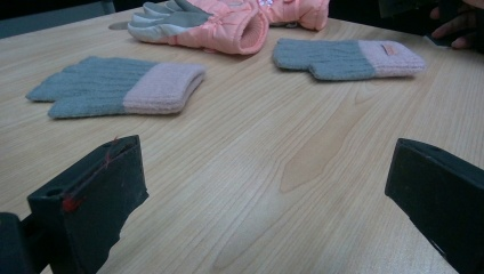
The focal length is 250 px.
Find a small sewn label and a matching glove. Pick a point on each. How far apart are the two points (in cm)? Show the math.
Small sewn label: at (390, 50), depth ≈ 28.3 cm
Matching glove: at (352, 59), depth ≈ 27.5 cm
Gap across the image ≈ 5.0 cm
Depth gap = 28.3 − 27.5 = 0.8 cm
Distance = √(gap across the image² + depth gap²) = √(5.0² + 0.8²) = 5.1 cm
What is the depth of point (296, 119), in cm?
21.1
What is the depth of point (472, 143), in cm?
18.7
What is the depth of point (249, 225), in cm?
13.7
